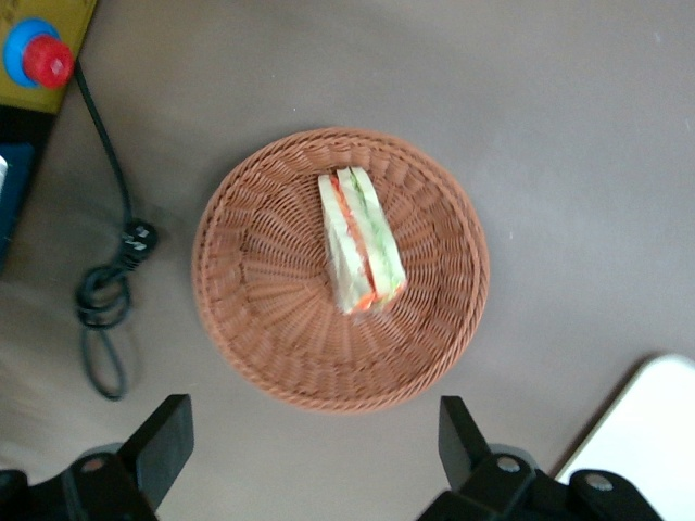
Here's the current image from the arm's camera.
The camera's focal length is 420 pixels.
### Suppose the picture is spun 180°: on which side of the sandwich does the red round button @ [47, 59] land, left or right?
right

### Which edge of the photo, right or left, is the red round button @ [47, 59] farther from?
right

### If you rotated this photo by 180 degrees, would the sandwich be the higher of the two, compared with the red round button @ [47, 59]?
yes

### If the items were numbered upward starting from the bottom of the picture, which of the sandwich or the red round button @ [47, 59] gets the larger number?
the red round button

